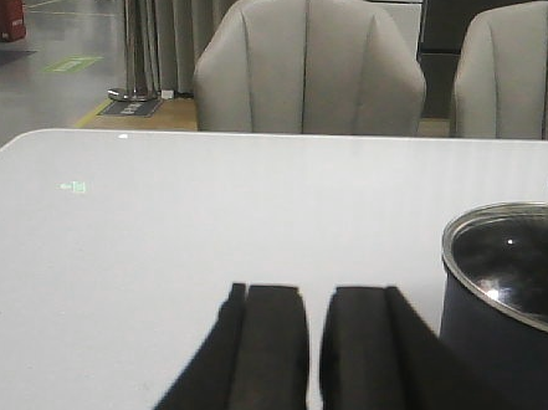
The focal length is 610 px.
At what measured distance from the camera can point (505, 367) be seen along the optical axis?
12.70 inches

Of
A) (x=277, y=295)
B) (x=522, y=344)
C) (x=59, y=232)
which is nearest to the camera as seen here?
(x=277, y=295)

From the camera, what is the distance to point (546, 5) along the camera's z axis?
4.289 ft

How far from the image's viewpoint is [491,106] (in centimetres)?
125.6

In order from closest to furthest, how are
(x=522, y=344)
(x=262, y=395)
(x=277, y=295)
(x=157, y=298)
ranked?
(x=262, y=395), (x=277, y=295), (x=522, y=344), (x=157, y=298)

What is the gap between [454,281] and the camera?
0.347 meters

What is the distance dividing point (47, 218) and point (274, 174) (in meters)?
0.258

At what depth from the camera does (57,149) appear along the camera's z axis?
0.794 m

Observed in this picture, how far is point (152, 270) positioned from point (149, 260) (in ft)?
0.058

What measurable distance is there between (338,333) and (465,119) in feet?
3.872

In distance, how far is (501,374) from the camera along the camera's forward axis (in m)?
0.327

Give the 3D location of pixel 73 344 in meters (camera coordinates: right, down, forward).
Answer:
(-0.135, 0.094, 0.429)

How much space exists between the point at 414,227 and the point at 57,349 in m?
0.346

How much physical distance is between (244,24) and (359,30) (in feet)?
0.811

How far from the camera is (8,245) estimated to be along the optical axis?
552mm

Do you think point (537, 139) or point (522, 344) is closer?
point (522, 344)

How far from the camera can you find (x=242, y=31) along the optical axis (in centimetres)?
128.1

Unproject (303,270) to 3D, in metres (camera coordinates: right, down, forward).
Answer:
(0.026, 0.056, 0.526)

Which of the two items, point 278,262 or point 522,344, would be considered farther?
point 278,262

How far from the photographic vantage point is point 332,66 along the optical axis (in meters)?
1.316

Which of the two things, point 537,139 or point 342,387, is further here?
point 537,139

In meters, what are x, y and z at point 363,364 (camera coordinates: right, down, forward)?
(0.014, 0.025, 0.096)

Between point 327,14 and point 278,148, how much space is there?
60.0 cm
